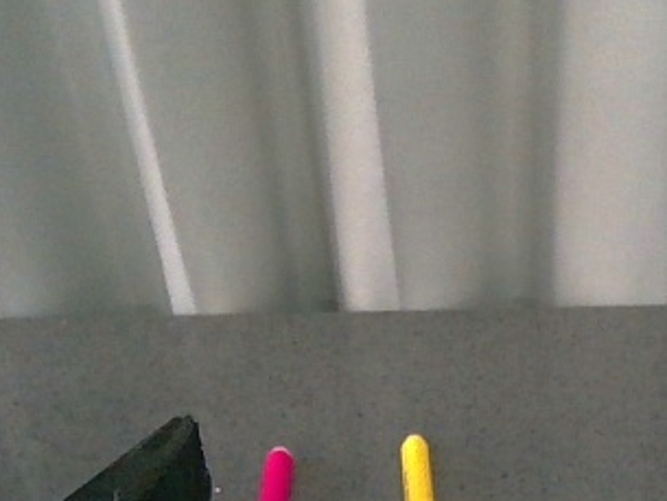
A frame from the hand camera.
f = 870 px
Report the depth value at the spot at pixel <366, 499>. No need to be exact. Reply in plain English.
Close to 49 cm.
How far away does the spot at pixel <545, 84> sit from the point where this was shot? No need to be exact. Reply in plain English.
It's roughly 60 cm from the lens.
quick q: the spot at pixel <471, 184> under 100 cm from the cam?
Yes
